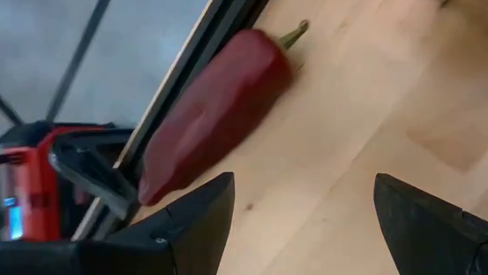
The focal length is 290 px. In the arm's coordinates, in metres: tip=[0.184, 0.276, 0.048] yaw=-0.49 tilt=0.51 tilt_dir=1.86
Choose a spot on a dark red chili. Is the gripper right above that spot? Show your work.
Dark red chili: pixel (217, 105)
Spot straight below the gripper: (336, 168)
Error right in the picture ≈ -0.055 m
Error up in the picture ≈ 0.035 m
Picture right, in the arm's axes = (cos(yaw), sin(yaw)) = (cos(-0.49), sin(-0.49)) = (0.882, -0.471)
Picture up, in the arm's axes = (-sin(yaw), cos(yaw)) = (0.471, 0.882)
Move = error right · picture right + error up · picture up = -0.055 · (0.882, -0.471) + 0.035 · (0.471, 0.882) = (-0.032, 0.057) m
Target = tip + move = (0.184, 0.276) + (-0.032, 0.057) = (0.152, 0.333) m
Distance to move = √((-0.032)² + 0.057²) = 0.065 m
Lined up (within 0.02 m)? 0.065 ≥ 0.02, so no
